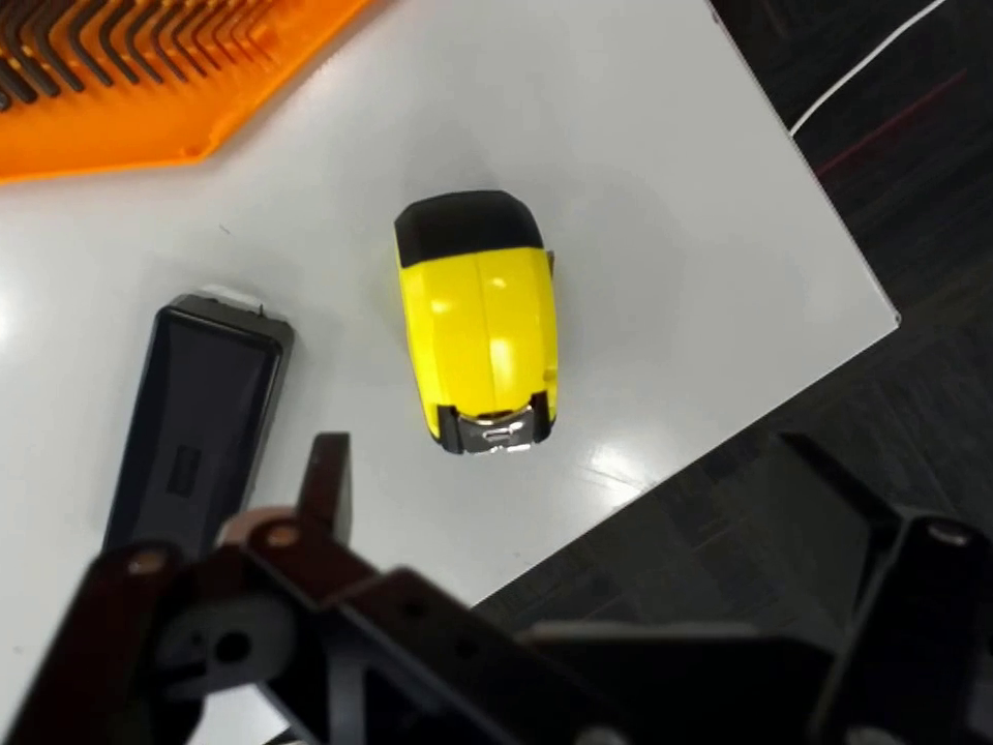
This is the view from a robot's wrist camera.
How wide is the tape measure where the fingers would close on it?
I'd estimate 5 centimeters.

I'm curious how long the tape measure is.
That's around 9 centimeters.

